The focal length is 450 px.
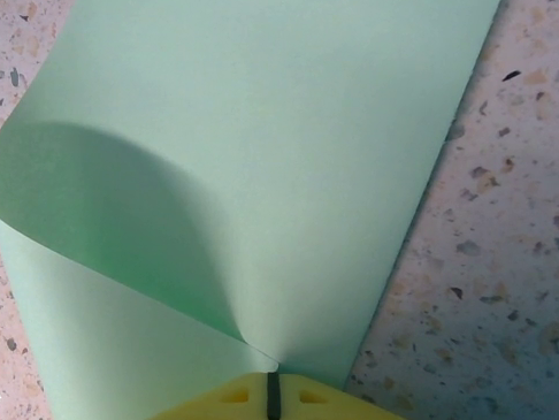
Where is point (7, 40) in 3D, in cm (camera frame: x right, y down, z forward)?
(-7.5, -4.7, 12.4)

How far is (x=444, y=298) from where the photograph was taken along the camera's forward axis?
0.269 ft

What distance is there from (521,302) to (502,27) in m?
0.048

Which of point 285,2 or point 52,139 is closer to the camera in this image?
point 285,2

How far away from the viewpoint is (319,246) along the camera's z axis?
0.090 meters

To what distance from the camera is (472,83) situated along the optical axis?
8.1cm

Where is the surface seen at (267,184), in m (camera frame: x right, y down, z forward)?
(-0.003, -0.005, 0.094)

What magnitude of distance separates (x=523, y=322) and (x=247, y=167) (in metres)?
0.060

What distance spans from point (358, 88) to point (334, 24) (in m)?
0.014

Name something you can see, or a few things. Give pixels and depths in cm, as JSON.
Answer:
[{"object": "table", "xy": [545, 238], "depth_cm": 7.6}, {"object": "sheet", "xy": [280, 123], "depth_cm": 9.3}]

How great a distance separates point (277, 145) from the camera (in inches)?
3.67

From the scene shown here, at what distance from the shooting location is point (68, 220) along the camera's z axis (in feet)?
0.378

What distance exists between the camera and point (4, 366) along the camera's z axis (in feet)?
0.410

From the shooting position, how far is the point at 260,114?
0.095 m

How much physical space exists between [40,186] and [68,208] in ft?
0.038

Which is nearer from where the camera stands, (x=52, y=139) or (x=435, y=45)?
(x=435, y=45)

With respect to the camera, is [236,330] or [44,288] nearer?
[236,330]

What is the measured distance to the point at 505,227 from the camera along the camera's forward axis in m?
0.079
